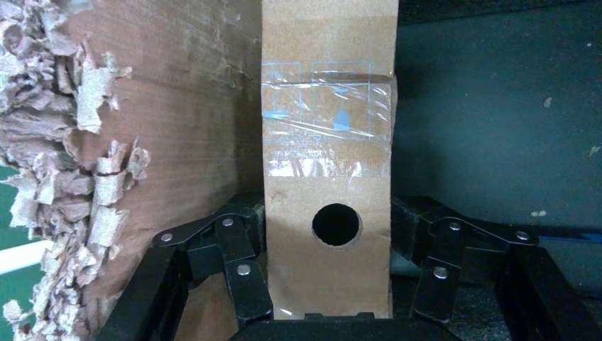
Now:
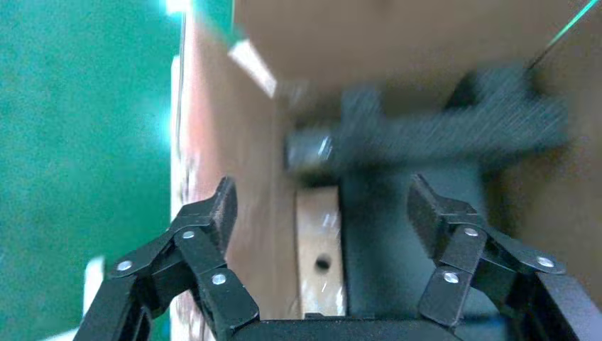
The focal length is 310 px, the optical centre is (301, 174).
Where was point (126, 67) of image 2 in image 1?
out of view
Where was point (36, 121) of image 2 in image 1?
out of view
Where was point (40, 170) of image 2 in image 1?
out of view
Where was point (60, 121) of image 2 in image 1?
out of view
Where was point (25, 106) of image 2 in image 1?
out of view
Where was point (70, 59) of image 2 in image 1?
out of view
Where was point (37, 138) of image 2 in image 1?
out of view
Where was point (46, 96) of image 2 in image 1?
out of view
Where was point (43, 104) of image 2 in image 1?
out of view
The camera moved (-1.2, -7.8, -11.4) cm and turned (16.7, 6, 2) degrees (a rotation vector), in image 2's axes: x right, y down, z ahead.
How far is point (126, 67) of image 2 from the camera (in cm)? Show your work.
Match in image 1: out of view, so can't triangulate
Estimated depth ≈ 43.7 cm
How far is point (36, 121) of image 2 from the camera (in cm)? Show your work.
Match in image 1: out of view, so can't triangulate
Estimated depth ≈ 45.8 cm
